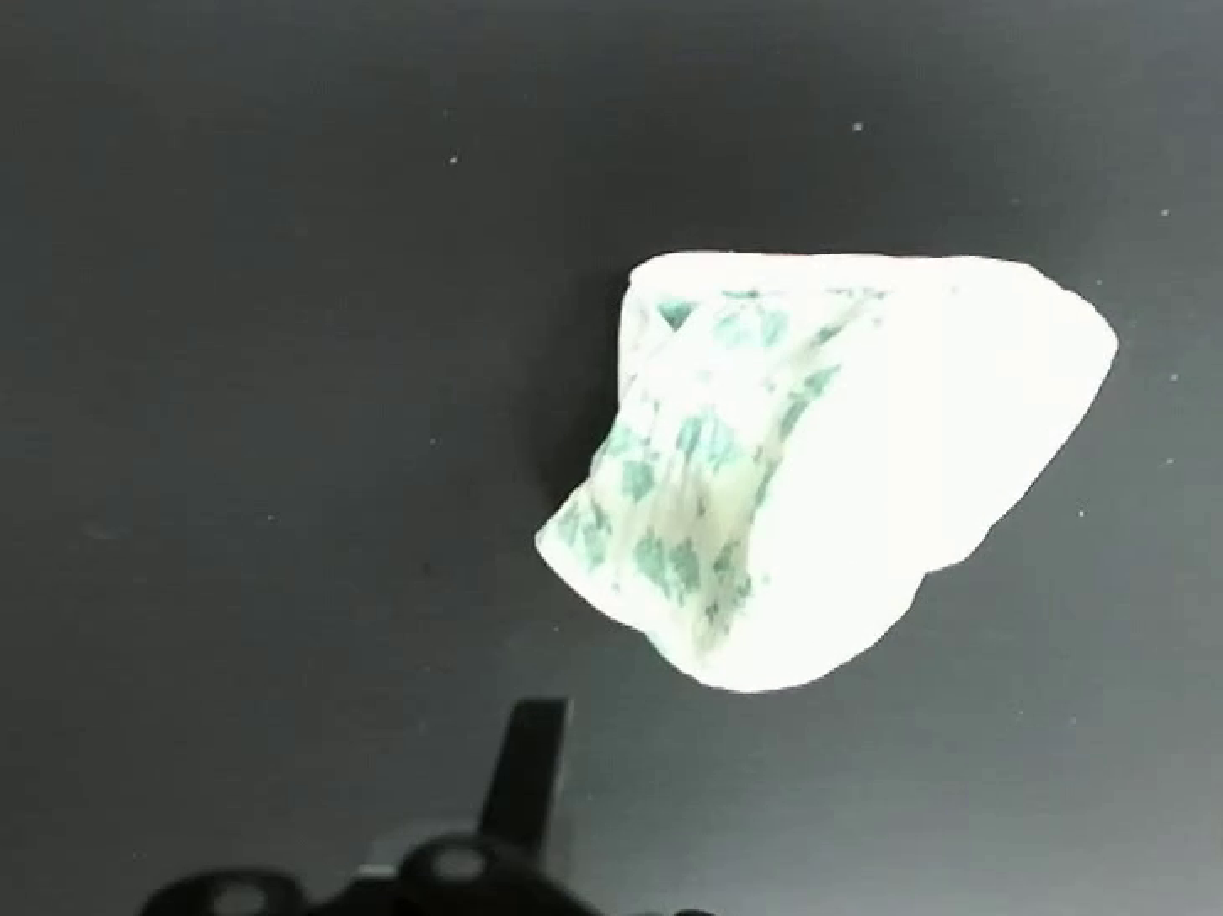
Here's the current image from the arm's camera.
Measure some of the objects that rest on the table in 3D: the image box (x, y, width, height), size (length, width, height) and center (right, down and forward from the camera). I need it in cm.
white cloth: [537, 253, 580, 439], [17.4, 9.5, 11.1], [6.5, 0.0, 37.0] cm

